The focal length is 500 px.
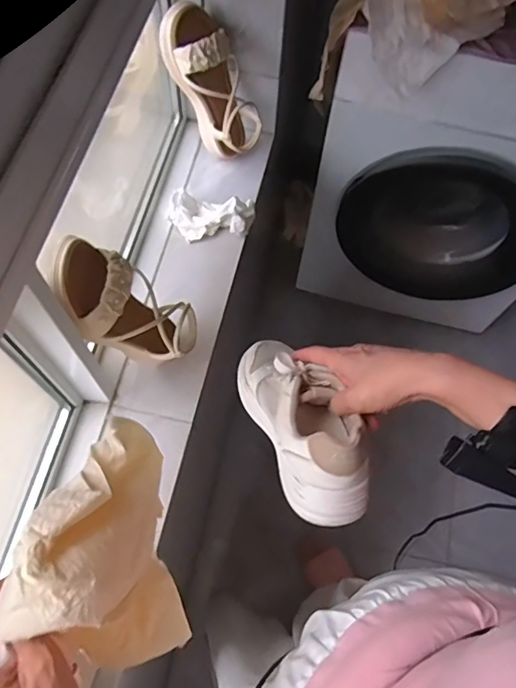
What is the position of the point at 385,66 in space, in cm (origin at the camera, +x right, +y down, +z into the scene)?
(21.4, -46.4, 84.6)

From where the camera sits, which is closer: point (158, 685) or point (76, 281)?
point (76, 281)

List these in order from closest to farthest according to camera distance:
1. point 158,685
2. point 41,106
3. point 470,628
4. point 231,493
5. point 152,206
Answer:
point 470,628 < point 41,106 < point 152,206 < point 158,685 < point 231,493

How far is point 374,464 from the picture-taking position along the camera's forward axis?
1365 mm

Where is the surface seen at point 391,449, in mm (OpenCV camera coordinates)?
(364, 290, 1352)

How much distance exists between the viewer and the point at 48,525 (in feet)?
1.070

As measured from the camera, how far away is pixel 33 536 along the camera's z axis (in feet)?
1.055

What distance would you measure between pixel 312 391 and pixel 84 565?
26.5 centimetres

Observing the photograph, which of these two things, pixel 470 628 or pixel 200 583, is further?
pixel 200 583

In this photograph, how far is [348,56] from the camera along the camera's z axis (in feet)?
2.901

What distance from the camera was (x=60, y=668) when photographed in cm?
32.7

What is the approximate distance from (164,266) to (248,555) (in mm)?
906

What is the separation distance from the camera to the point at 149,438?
1.518 feet

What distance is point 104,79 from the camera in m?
0.520

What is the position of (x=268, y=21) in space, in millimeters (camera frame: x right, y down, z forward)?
(17, -504, 793)

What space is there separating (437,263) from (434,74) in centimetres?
47.8

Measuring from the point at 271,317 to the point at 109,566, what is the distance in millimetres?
1219

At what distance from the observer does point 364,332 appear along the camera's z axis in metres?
1.536

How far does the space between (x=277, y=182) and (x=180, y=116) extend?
0.772 meters

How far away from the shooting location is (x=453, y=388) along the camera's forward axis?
41.6 centimetres

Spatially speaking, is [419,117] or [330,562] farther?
[330,562]

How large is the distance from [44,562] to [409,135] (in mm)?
951

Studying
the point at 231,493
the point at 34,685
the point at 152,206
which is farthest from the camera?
the point at 231,493
